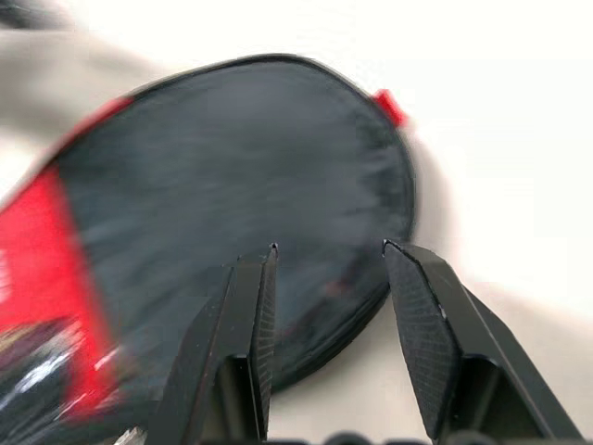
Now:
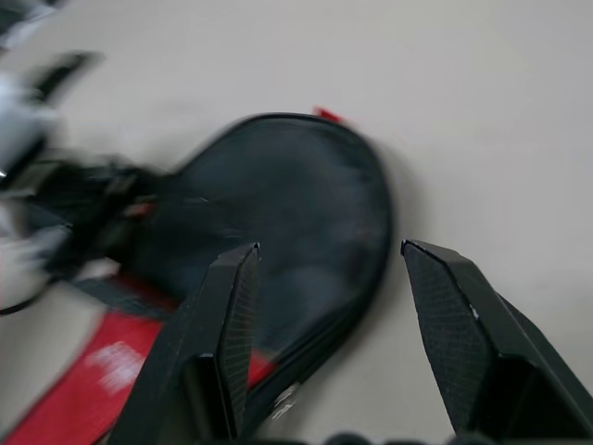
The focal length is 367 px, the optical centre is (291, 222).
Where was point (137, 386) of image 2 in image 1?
on the gripper
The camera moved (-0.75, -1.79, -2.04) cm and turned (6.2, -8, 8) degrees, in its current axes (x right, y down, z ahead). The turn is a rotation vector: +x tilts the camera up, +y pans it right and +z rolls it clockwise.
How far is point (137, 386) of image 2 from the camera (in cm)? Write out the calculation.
Match in image 1: it moves with the camera, so can't triangulate
Depth ~ 5.9 cm
